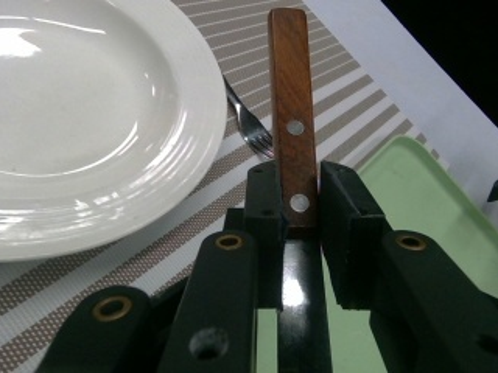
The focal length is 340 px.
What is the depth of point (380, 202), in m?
0.294
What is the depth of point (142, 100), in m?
0.220
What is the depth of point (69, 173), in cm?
18.1
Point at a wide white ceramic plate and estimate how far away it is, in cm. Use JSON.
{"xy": [80, 94], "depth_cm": 20.7}
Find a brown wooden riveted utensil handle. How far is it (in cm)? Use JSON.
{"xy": [288, 27], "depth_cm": 11.7}
